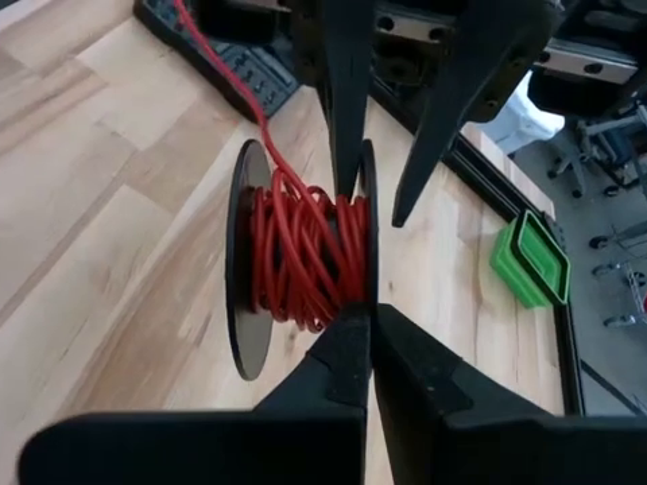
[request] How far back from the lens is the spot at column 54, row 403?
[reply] Roughly 24.2 cm.
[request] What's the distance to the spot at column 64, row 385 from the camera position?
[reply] Roughly 24.8 cm.
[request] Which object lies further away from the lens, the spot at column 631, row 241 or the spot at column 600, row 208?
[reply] The spot at column 600, row 208.
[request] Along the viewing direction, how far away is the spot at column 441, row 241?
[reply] Roughly 54.8 cm.
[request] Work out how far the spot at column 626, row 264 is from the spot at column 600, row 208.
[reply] Roughly 75.2 cm.
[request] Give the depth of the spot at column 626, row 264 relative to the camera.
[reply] Roughly 303.2 cm.
